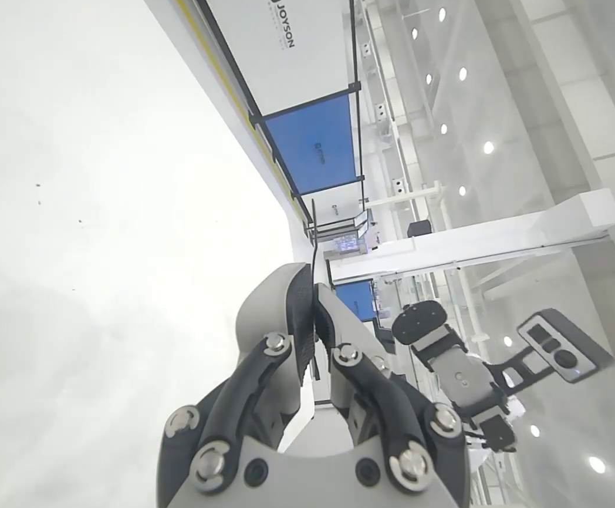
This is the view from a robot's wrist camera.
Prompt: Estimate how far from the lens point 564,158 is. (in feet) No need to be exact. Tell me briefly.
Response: About 11 ft from the camera.

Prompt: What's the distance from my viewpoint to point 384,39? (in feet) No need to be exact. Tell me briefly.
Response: The camera is 19 ft from point 384,39.

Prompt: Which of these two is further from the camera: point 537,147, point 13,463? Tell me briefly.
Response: My answer is point 537,147.

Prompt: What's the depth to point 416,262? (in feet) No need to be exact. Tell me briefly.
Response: 13 ft or so.

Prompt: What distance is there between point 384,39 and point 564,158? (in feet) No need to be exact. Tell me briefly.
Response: Just about 14 ft.

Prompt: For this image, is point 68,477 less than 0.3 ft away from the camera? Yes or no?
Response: no

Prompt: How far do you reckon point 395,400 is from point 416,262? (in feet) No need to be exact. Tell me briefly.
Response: Estimated: 14 ft.

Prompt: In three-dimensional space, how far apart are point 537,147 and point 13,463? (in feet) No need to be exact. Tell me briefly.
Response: Best guess: 16 ft.

